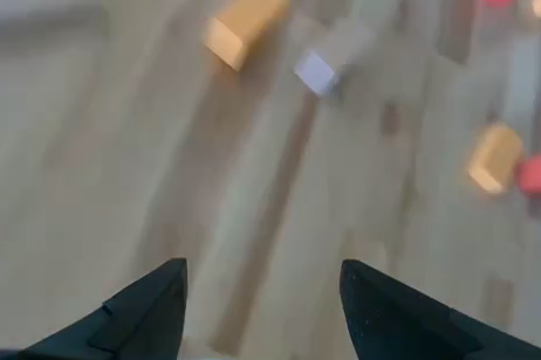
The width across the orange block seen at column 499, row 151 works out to 36 millimeters.
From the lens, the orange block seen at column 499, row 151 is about 333 millimeters away.
